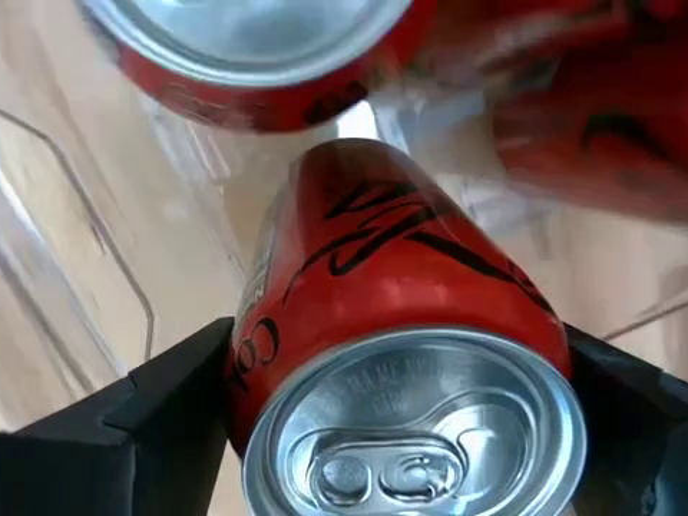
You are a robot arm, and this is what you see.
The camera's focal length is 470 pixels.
the spot at (433, 427) z-depth = 0.07 metres.
viewer distance to the spot at (271, 22) = 0.06 metres.
nearer item, the spot at (25, 222) vs the spot at (258, 50) = The spot at (258, 50).
lens-to-spot at (343, 195) distance = 0.09 metres.
camera-to-spot at (179, 397) distance = 0.07 metres.
the spot at (351, 240) camera distance = 0.07 metres.
the spot at (433, 427) / the spot at (258, 50) distance = 0.06 metres.
